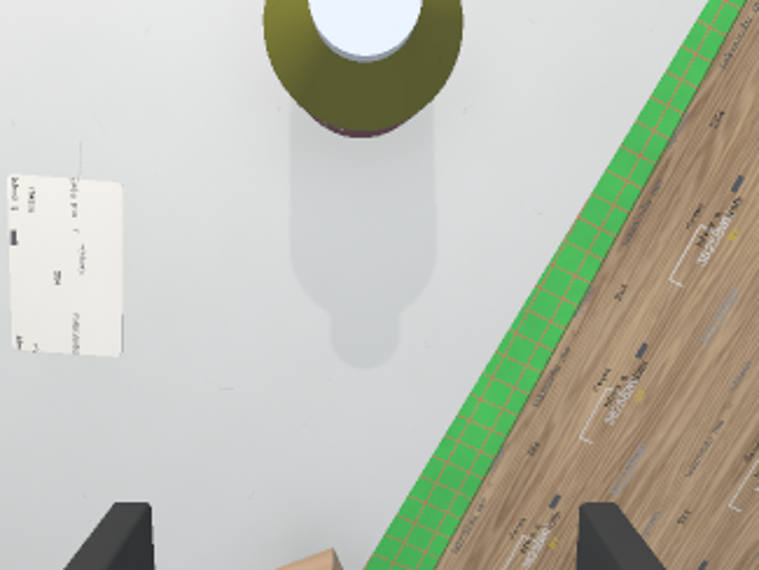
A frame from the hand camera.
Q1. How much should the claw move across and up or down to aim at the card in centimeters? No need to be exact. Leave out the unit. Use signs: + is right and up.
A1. -14, 2

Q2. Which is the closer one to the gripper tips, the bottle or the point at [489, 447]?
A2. bottle

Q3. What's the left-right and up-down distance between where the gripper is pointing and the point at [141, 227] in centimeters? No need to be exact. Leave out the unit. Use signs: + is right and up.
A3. -11, 4

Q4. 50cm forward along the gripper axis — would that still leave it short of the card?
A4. Nope.

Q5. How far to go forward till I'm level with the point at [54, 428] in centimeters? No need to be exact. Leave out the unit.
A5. 23

